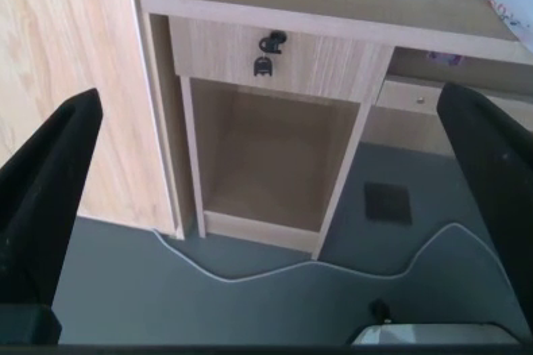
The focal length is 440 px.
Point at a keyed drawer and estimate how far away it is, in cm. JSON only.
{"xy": [321, 65], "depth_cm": 56.9}
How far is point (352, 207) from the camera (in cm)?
109.4
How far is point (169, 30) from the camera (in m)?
0.621
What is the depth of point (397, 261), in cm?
101.4
